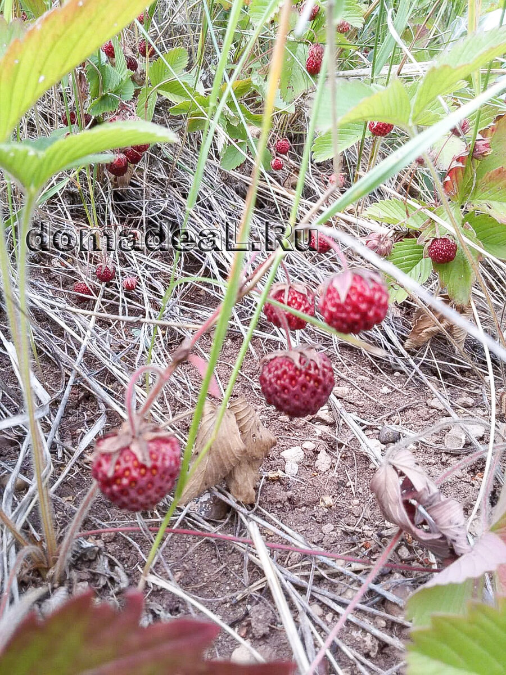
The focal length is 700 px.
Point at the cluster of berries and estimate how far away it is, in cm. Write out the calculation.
Pixel: (308, 364)
Endpoints: (272, 405), (362, 270)
Apparent span = sqrt((362 - 272)^2 + (405 - 270)^2) = 162 px
Real span: about 3.1 cm
Distance from the camera = focal length * real span / apparent span = 700 * 3.1 / 162 = 13.4 cm
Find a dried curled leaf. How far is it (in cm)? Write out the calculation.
Pixel: (419, 505)
Endpoints: (382, 464), (462, 553)
Apparent span = sqrt((462 - 382)^2 + (553 - 464)^2) = 120 px
Real span: about 2.3 cm
Distance from the camera = focal length * real span / apparent span = 700 * 2.3 / 120 = 13.4 cm
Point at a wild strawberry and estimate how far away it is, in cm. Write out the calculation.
Pixel: (136, 466)
Endpoints: (96, 481), (180, 449)
Apparent span = sqrt((180 - 96)^2 + (481 - 449)^2) = 90 px
Real span: about 1.5 cm
Distance from the camera = focal length * real span / apparent span = 700 * 1.5 / 90 = 11.7 cm
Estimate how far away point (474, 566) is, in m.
0.12
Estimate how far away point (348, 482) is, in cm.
18.4
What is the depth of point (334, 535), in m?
0.17
